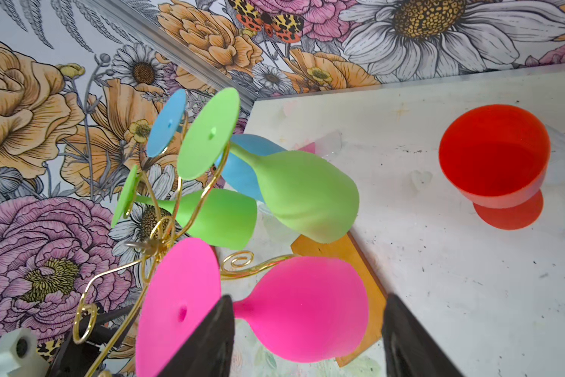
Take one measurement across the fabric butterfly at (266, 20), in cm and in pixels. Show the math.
Physical size ≈ 13.8 cm
Edges: (234, 9), (301, 32)
Size in the image = √((301 - 234)² + (32 - 9)²) = 71 px
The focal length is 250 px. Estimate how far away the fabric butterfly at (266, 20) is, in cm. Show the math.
Distance from the camera = focal length × physical size / size in the image = 250 × 13.8 / 71 = 48.6 cm
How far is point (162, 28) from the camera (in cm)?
65.4
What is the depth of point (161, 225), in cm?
25.2
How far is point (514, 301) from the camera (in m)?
0.30
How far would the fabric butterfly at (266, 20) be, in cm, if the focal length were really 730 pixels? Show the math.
Distance from the camera = focal length × physical size / size in the image = 730 × 13.8 / 71 = 141.9 cm
